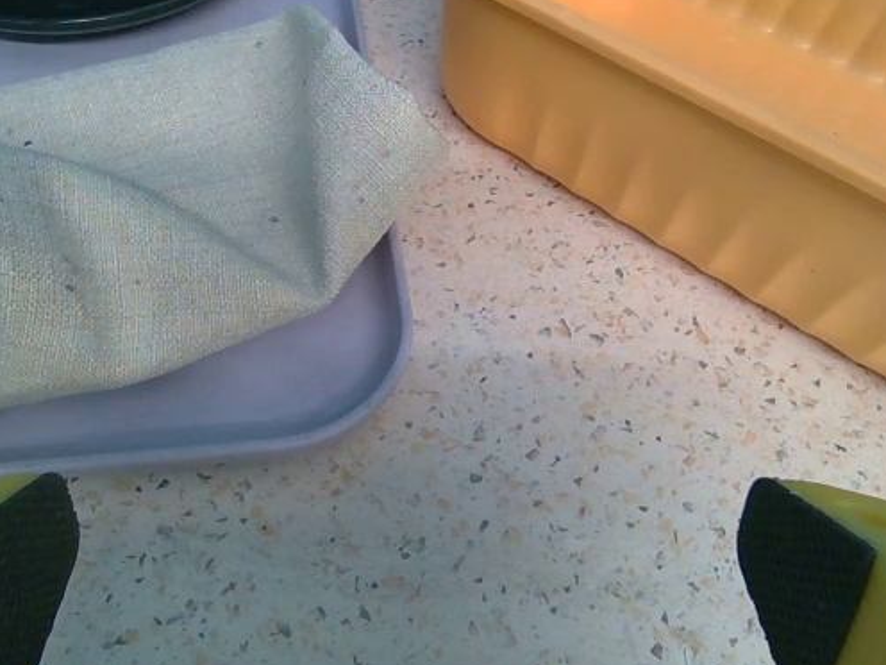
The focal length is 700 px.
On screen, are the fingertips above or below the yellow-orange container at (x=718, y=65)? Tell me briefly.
The fingertips appear below the yellow-orange container at (x=718, y=65) in the photo.
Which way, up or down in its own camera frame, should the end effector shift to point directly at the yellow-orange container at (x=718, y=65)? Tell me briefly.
That's a move up.
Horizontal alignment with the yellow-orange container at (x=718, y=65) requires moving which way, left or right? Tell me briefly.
Right!
